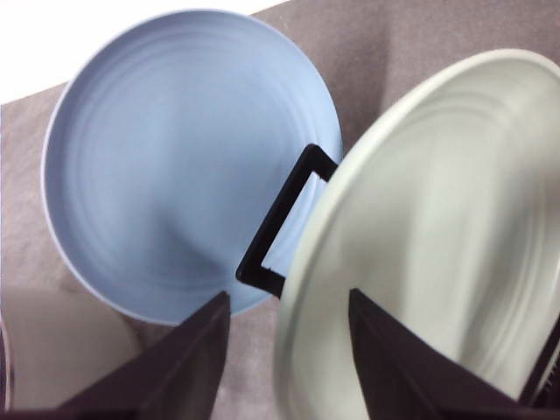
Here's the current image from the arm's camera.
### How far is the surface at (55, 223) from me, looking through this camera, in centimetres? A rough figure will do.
The depth is 21 cm.

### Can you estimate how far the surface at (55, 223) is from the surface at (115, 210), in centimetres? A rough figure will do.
Around 3 cm, point to point.

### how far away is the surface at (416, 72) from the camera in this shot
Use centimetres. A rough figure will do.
I'd estimate 33 cm.

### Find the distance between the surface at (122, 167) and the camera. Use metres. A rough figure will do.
0.24 m or so.

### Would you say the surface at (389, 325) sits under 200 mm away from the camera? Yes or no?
yes

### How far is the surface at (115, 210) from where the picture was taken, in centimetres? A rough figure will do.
Close to 24 cm.

